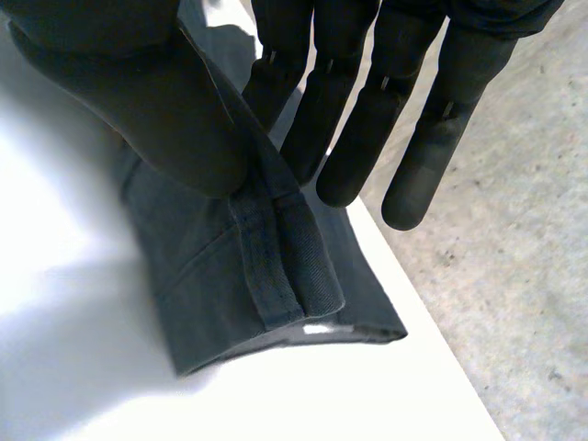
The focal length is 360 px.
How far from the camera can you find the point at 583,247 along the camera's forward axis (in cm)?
47.1

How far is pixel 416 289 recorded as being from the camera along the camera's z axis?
588 millimetres

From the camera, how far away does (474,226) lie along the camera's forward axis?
1.779ft

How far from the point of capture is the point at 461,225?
0.552 m

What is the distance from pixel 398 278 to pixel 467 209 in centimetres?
14.8

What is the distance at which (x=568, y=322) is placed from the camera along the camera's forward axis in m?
0.479

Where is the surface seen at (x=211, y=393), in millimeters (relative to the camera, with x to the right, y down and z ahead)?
(-44, 99, 202)

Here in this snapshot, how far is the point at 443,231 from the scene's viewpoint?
0.567 metres

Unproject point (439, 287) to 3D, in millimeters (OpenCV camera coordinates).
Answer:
(235, 110, 569)

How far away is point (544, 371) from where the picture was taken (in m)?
0.492

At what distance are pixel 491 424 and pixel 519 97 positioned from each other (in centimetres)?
46.8

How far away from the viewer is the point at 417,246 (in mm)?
588

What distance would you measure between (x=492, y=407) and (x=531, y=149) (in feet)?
1.239

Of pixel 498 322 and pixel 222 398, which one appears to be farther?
pixel 498 322

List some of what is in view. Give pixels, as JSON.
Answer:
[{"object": "garment", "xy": [248, 265]}]

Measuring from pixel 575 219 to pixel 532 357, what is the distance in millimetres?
199
